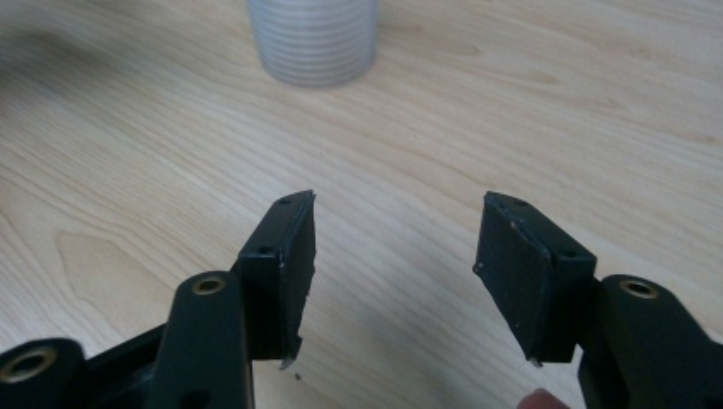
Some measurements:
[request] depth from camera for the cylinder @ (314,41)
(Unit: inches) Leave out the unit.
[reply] 7.4
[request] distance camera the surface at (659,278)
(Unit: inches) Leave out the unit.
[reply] 6.0
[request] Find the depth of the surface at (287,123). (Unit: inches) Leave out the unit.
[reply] 7.7
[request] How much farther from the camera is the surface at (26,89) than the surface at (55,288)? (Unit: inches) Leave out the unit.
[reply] 2.4
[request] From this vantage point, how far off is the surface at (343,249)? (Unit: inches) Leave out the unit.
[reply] 6.1
